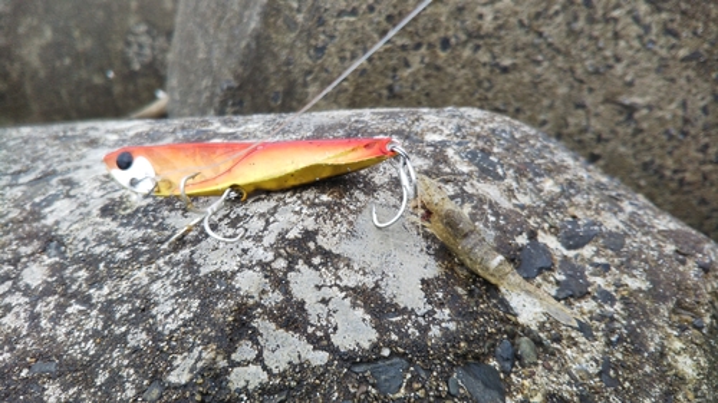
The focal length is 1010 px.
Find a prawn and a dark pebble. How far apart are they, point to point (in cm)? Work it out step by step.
Prawn: pixel (480, 250), depth ≈ 29.8 cm
Dark pebble: pixel (385, 373), depth ≈ 27.6 cm
Difference in the image plane ≈ 4.3 cm
Depth difference = 29.8 - 27.6 = 2.2 cm
Distance = sqrt(difference in the image plane^2 + depth difference^2) = sqrt(4.3^2 + 2.2^2) = 4.8 cm
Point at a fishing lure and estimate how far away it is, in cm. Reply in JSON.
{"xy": [250, 169], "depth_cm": 31.9}
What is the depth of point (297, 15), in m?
0.410
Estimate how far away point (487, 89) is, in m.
0.432
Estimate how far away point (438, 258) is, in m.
0.302
